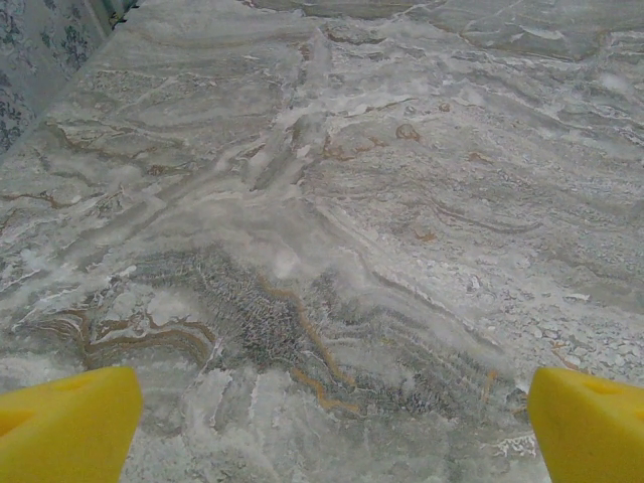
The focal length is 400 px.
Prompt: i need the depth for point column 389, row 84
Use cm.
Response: The depth is 25.9 centimetres.

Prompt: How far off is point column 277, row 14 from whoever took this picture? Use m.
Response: 0.328 metres from the camera.

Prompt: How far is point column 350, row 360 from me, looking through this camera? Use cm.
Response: Roughly 15.2 centimetres from the viewpoint.

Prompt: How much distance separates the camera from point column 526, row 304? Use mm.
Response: About 162 millimetres from the camera.

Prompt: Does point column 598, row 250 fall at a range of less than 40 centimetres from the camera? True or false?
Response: True.

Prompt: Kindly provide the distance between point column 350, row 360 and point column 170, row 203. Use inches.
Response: Straight line: 4.9 inches.

